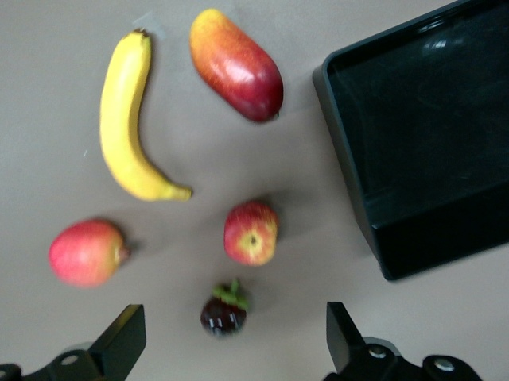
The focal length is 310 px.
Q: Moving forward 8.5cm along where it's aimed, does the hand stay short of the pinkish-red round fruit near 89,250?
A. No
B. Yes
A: B.
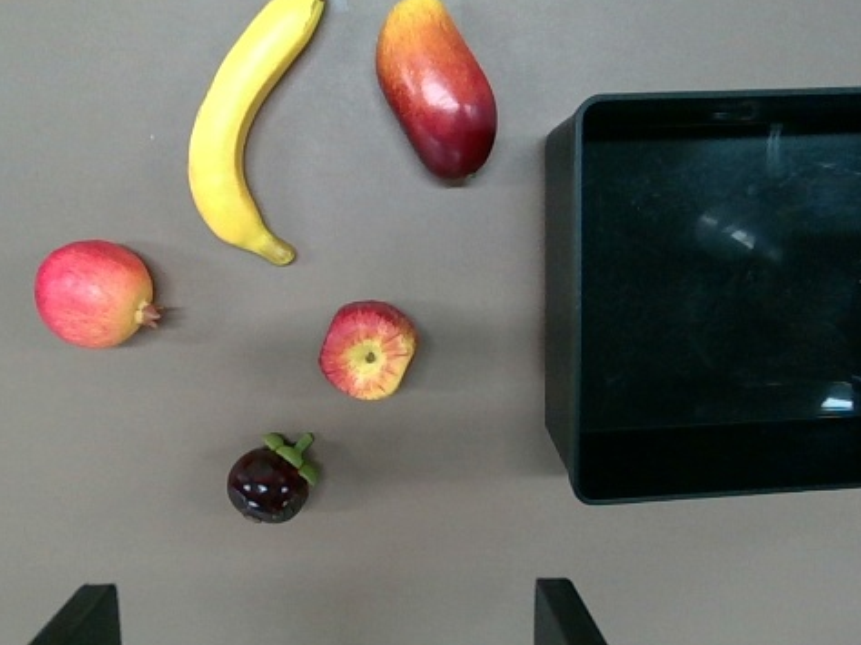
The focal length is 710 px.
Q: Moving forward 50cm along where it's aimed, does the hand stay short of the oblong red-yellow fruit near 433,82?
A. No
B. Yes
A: A.
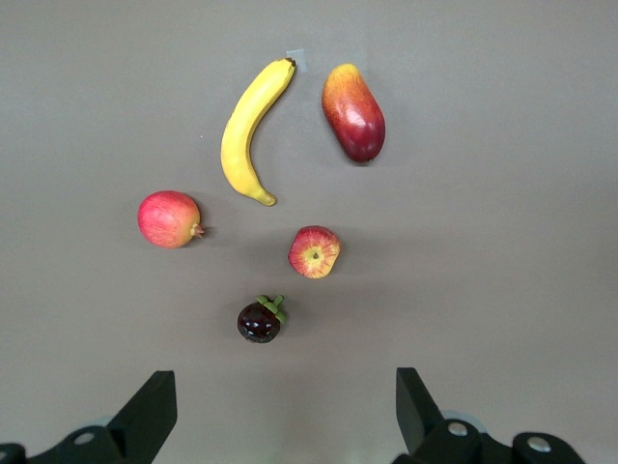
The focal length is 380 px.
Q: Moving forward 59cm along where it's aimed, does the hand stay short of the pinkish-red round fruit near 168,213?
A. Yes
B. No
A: B.
